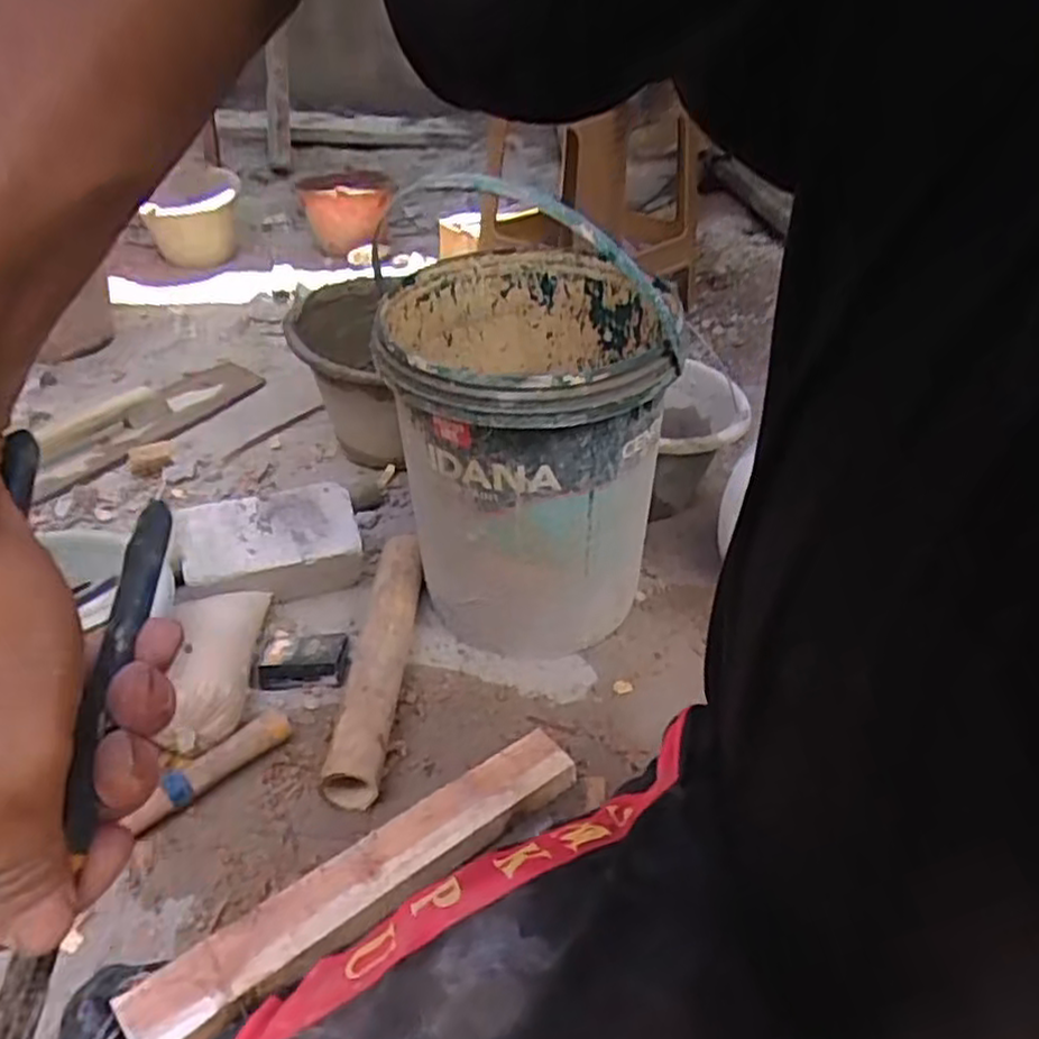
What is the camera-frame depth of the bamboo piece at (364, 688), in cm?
89.2
